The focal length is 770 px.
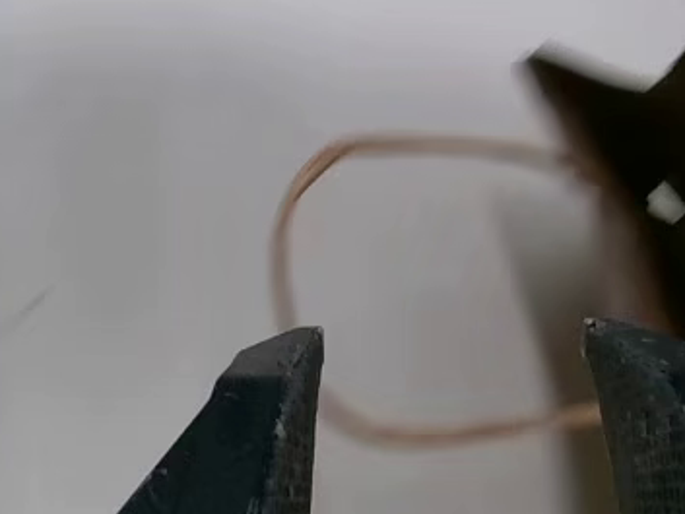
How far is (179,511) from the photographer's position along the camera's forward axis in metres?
0.066

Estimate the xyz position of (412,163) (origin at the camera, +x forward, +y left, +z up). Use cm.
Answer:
(30.4, -2.8, 3.7)

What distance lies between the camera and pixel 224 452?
2.77 inches

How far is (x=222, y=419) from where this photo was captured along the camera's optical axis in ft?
0.243

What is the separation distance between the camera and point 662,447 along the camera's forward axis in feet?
0.243

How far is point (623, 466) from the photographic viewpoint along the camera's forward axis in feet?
0.284

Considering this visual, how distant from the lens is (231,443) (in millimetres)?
71

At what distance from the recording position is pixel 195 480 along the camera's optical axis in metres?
0.068

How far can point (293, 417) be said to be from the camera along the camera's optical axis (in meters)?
0.077

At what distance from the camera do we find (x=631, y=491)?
84 mm
